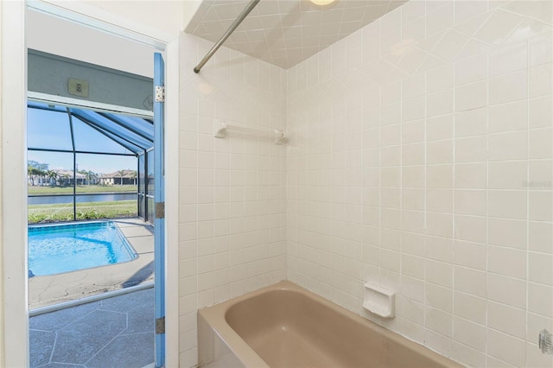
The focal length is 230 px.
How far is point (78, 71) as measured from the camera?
2174 millimetres

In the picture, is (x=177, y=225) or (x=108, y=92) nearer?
(x=177, y=225)

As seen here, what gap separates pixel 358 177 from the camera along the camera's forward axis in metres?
1.39

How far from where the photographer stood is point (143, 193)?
6.43 m

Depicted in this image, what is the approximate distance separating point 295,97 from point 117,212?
7004 millimetres

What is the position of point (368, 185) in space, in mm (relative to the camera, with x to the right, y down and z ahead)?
(537, 8, 1340)

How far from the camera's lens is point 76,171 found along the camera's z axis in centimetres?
546

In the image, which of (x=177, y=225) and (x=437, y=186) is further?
(x=177, y=225)

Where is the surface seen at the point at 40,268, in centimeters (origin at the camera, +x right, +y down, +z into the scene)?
(-350, 125, 340)

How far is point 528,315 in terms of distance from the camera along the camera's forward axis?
0.84 meters

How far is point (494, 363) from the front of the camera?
0.91 m

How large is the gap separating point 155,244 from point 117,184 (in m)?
5.94

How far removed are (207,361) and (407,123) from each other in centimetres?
174

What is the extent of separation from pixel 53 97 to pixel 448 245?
10.4 ft

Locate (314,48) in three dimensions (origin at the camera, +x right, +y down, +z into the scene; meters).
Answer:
(0.27, -0.94, 1.60)

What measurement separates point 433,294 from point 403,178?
565mm

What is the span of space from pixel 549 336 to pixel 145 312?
2.71 m

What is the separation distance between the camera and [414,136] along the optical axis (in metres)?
1.14

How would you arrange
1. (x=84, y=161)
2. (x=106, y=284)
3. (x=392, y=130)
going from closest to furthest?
(x=392, y=130), (x=106, y=284), (x=84, y=161)

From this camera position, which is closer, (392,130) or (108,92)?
(392,130)

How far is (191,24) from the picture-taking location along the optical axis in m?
1.34

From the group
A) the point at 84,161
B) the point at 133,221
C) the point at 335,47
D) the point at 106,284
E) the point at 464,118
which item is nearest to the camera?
the point at 464,118

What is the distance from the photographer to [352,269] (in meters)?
1.43
